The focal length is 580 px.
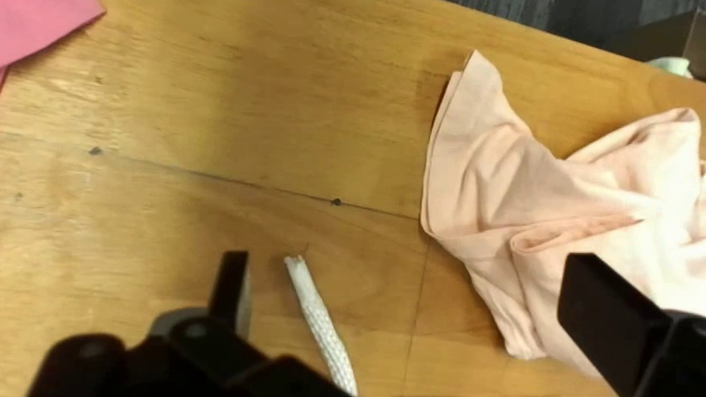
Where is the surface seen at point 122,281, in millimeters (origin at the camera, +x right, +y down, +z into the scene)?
(-131, 47, 319)

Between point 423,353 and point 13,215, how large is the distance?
0.261 metres

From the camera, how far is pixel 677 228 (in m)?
0.357

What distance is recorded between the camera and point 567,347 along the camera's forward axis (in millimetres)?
362

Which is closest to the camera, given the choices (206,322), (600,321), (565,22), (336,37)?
(206,322)

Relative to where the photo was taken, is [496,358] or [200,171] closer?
[200,171]

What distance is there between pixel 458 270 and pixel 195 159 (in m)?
0.186

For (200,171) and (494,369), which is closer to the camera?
(200,171)

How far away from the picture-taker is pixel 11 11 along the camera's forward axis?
0.916 feet

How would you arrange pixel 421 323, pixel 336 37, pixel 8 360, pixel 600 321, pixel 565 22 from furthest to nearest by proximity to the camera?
1. pixel 565 22
2. pixel 421 323
3. pixel 336 37
4. pixel 8 360
5. pixel 600 321

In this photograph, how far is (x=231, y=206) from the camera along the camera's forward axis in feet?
1.109

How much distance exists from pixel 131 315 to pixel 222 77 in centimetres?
14.7

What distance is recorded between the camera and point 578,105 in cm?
41.9

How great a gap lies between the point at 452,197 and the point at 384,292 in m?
0.075

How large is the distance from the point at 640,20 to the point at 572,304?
5.497ft

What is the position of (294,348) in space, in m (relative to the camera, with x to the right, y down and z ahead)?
(-0.036, 0.092, 0.354)

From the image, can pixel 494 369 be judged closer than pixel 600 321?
No

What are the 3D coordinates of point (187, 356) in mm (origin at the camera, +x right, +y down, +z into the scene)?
(-30, 29, 105)

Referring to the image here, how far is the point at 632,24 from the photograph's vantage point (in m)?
1.594

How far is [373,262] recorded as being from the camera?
0.370 metres

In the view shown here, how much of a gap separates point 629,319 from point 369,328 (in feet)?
0.814

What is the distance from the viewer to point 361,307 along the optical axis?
0.368 metres

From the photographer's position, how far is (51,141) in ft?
0.995
